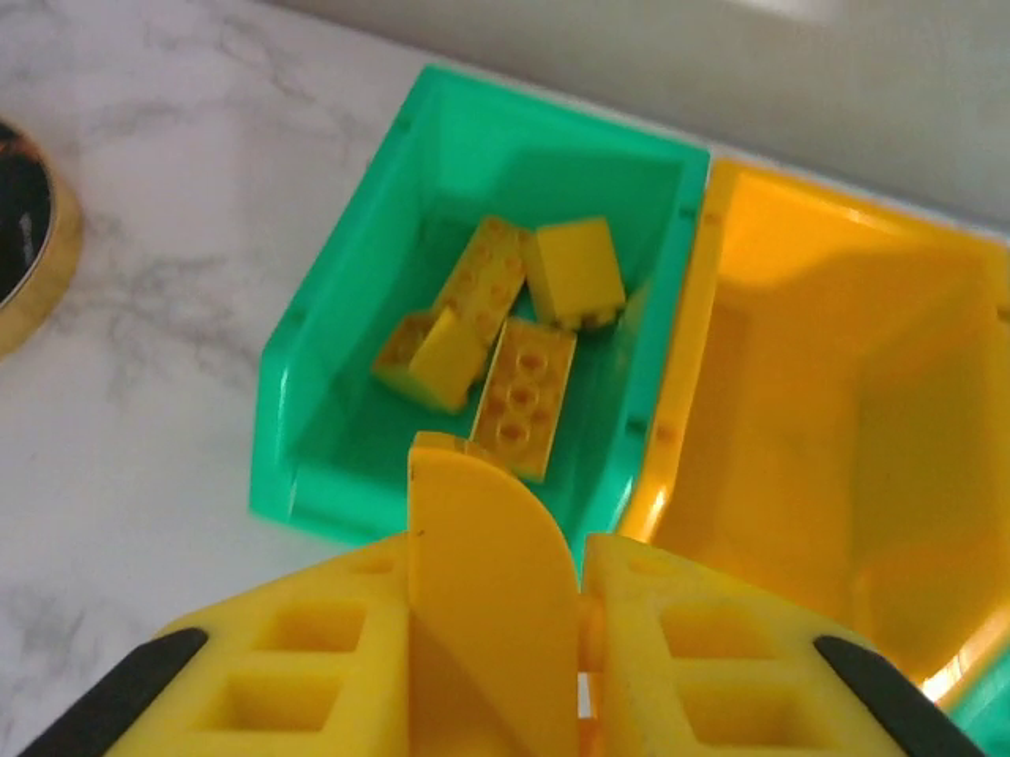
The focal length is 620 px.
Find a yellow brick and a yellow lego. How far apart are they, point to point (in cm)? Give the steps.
Yellow brick: at (433, 358), depth ≈ 24.8 cm
Yellow lego: at (527, 377), depth ≈ 24.7 cm
Difference across the image ≈ 3.9 cm
Depth difference = 24.8 − 24.7 = 0.1 cm
Distance = √(difference across the image² + depth difference²) = √(3.9² + 0.1²) = 3.9 cm
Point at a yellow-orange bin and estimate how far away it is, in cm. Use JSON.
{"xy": [840, 456], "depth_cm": 27.6}
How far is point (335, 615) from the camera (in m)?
0.07
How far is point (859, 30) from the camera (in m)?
0.30
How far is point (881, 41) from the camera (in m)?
0.30
